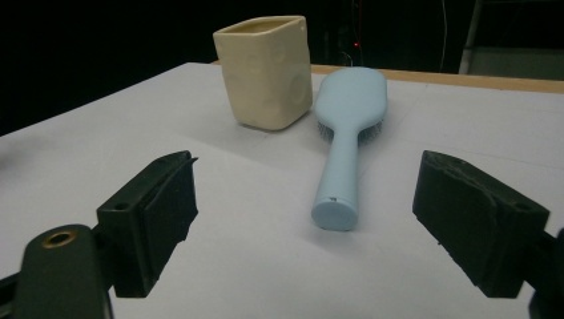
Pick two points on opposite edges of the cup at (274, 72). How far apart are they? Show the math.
Physical size ≈ 9.6 cm
Edge pixels: (223, 80), (310, 67)
Size in pixels = √((310 - 223)² + (80 - 67)²) = 88 px
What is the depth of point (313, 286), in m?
0.17
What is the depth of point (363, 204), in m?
0.21
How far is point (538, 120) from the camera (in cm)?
27.1
